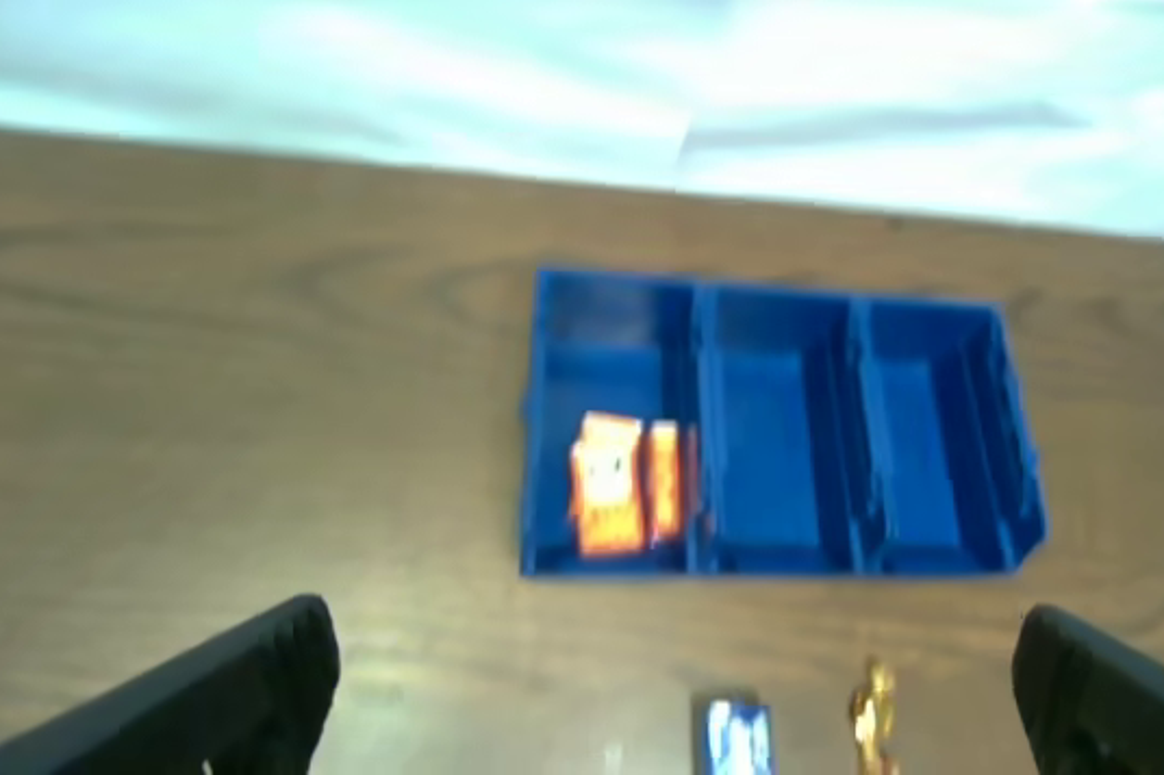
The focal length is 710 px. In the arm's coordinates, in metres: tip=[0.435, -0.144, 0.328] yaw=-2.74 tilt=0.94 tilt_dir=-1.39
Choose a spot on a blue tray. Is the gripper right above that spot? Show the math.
Blue tray: pixel (841, 394)
Going straight down, the gripper lands at: (521, 690)
Offset right in the image ≈ 0.173 m
Offset up in the image ≈ 0.179 m
Image right, in the arm's axes = (cos(yaw), sin(yaw)) = (cos(-2.74), sin(-2.74)) = (-0.920, -0.391)
Image up, in the arm's axes = (-sin(yaw), cos(yaw)) = (0.391, -0.920)
Move = offset right × image right + offset up × image up = 0.173 × (-0.920, -0.391) + 0.179 × (0.391, -0.920) = (-0.089, -0.232) m
Goal = tip + move = (0.435, -0.144) + (-0.089, -0.232) = (0.346, -0.376) m
Length of the move = √((-0.089)² + (-0.232)²) = 0.248 m
Lined up (within 0.02 m)? 0.248 ≥ 0.02, so no
